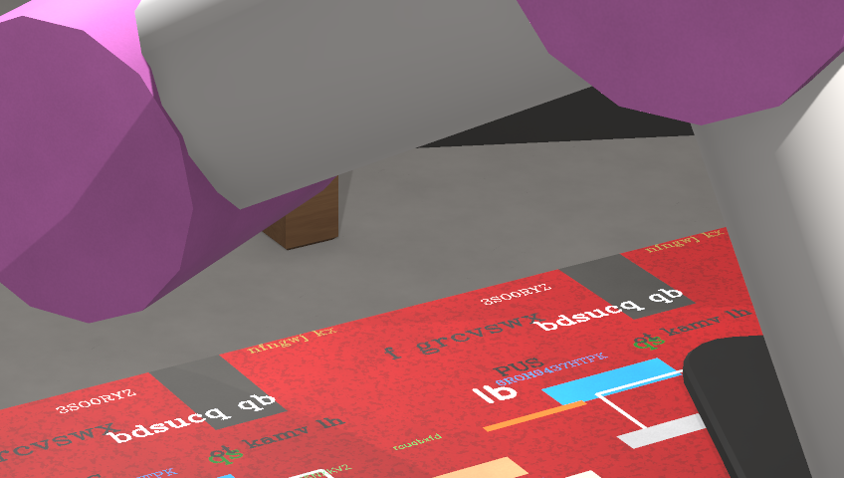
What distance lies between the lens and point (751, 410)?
131.8cm

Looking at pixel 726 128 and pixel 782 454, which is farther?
pixel 782 454

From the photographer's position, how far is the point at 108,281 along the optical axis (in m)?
1.071

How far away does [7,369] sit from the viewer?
279.6cm

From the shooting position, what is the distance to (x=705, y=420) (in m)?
1.322

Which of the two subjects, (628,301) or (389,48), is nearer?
(389,48)

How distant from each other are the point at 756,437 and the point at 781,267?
1.413ft

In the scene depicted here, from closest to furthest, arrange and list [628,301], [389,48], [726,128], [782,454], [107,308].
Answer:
[726,128] < [389,48] < [107,308] < [782,454] < [628,301]

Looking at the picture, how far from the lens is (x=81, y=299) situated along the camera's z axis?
1080 millimetres

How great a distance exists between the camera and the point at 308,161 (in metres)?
1.017

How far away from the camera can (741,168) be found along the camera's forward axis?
0.870m

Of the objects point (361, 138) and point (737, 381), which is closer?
point (361, 138)

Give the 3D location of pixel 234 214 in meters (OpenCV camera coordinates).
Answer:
(-0.060, -0.008, 1.073)

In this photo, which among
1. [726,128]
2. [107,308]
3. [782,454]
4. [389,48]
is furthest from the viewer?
[782,454]

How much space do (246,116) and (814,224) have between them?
0.218m

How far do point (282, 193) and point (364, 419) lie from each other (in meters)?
0.285

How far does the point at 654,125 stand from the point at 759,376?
15.5 cm

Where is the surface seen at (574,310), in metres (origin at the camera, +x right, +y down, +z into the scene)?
(0.065, 0.030, 1.421)

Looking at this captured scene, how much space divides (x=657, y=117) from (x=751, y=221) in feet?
1.186

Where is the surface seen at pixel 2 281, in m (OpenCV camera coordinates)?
(-0.138, 0.014, 1.095)

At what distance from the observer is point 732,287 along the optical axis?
4.737ft

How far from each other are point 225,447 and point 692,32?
1.654ft

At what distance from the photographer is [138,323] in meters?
2.880
